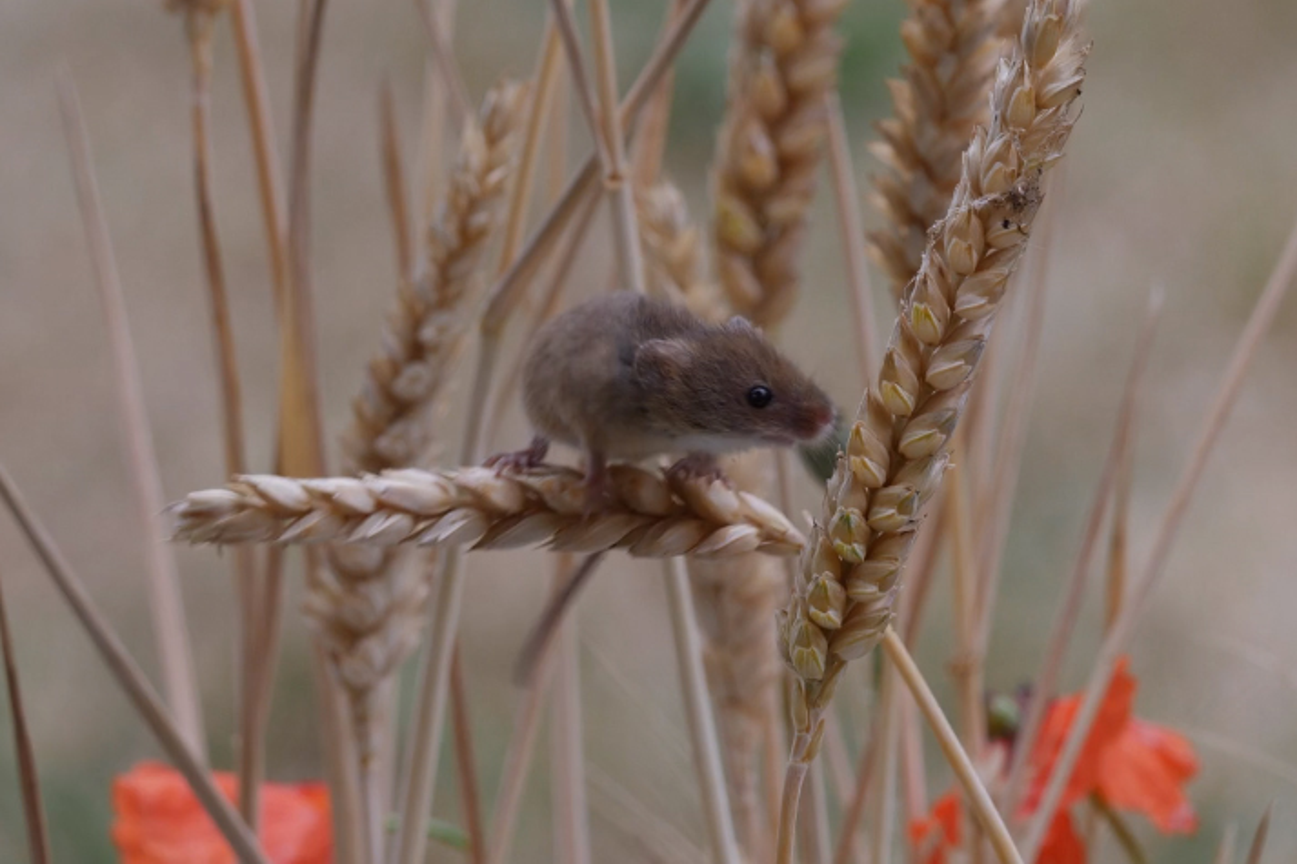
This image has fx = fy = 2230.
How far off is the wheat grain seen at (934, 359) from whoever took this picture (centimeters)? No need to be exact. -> About 28 cm.
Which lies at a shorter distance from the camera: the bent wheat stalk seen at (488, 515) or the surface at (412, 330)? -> The bent wheat stalk seen at (488, 515).
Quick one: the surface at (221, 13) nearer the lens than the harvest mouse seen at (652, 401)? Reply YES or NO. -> NO.
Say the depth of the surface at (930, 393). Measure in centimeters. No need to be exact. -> About 28 cm.
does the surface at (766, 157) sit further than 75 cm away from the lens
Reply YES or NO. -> NO.
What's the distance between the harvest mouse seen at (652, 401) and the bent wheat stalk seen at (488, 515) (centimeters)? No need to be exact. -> About 5 cm.
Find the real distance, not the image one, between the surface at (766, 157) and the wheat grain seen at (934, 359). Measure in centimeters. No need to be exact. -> About 15 cm.
